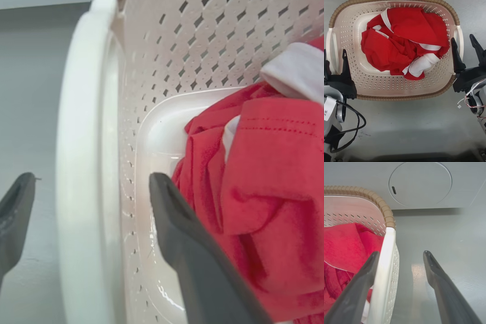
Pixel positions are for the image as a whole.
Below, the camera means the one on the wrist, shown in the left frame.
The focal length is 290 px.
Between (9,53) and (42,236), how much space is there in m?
0.18

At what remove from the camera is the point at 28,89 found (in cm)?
25.9

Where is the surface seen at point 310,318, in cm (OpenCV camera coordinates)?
(8.7, 9.3, 18.9)

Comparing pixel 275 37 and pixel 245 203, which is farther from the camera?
pixel 275 37

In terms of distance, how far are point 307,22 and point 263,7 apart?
30 mm

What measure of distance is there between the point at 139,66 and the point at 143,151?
0.197ft

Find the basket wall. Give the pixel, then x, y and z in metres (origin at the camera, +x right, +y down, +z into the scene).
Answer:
(215, 23), at (0.029, -0.078, 0.179)

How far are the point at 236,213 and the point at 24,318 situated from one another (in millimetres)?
183

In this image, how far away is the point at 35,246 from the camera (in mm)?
224

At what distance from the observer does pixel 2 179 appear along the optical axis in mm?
236

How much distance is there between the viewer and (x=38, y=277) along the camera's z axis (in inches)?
8.64

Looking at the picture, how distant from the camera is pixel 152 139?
213 millimetres

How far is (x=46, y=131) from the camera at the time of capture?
0.25 m

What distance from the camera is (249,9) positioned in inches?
7.01

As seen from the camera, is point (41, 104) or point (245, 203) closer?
point (245, 203)

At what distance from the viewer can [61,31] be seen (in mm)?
273

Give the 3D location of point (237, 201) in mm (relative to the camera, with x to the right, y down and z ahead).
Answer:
(35, 19, 148)
